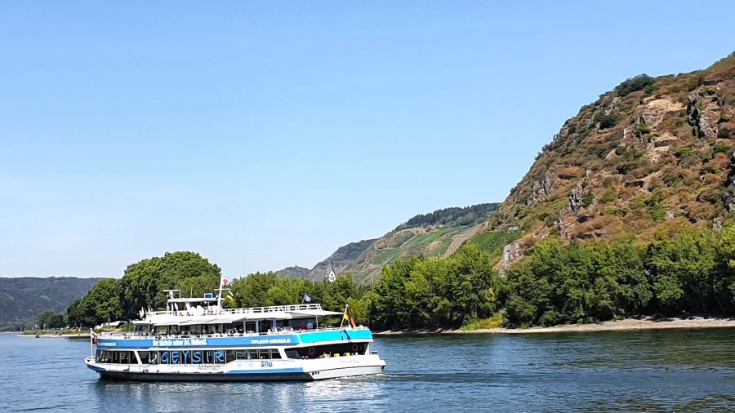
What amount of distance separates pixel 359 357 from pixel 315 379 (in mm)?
4307

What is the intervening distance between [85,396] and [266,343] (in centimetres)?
1768

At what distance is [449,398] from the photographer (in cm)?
6084

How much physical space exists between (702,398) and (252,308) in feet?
136

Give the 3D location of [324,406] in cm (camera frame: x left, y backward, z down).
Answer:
(308, -6025, 1434)

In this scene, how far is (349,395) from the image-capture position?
63.9 meters

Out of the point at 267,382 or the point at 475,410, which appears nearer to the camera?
the point at 475,410

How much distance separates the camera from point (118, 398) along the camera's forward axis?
72.9 m

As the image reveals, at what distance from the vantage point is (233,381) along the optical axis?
75438 millimetres

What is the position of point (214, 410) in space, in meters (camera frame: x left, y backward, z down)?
(11.26, -61.69, 15.04)

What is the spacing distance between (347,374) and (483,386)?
41.9ft

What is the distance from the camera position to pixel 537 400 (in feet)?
191

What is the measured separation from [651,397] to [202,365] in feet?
131

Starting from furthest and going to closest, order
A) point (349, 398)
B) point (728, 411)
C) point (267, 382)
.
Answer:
point (267, 382), point (349, 398), point (728, 411)

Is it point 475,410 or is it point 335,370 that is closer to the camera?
point 475,410

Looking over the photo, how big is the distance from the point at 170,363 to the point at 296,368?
1498 cm

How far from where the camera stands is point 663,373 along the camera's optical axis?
66188 mm

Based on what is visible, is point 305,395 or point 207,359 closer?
point 305,395

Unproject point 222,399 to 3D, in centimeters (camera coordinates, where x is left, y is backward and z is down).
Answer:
(1151, -6662, 1534)

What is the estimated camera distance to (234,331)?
78188 mm

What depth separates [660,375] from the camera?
6500cm

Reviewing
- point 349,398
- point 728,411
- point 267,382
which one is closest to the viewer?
point 728,411

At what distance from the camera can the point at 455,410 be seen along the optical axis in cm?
5616
